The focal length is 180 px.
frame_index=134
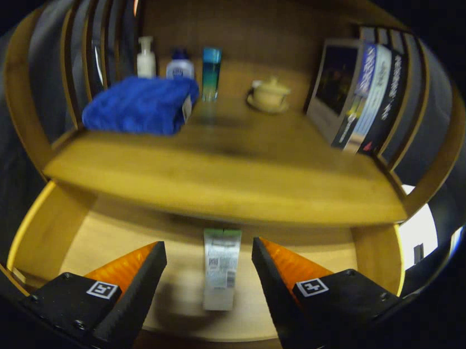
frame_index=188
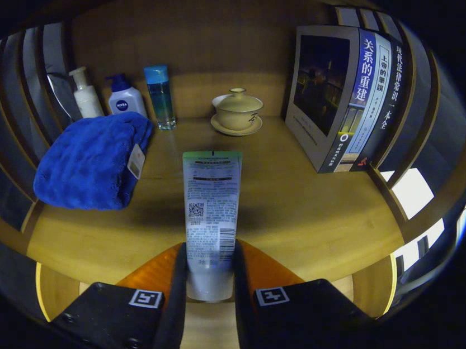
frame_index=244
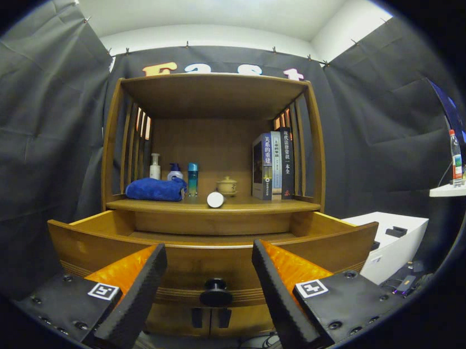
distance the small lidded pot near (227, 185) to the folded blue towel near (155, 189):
27.5 centimetres
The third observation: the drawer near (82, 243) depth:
15.5 centimetres
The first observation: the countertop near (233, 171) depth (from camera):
23.1 centimetres
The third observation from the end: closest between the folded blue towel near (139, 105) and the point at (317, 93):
the folded blue towel near (139, 105)
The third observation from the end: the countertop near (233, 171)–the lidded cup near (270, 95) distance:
23.2 centimetres
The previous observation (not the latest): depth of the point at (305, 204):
22.7 centimetres
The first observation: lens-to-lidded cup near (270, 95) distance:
34.7 centimetres
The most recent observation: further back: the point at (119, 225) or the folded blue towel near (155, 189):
the folded blue towel near (155, 189)
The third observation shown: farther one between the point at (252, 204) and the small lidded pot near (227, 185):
the small lidded pot near (227, 185)
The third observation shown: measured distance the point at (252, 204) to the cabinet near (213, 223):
14.3 centimetres
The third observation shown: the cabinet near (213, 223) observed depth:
54.5 centimetres
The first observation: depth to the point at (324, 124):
33.4 centimetres
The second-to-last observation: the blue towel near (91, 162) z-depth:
18.5 centimetres
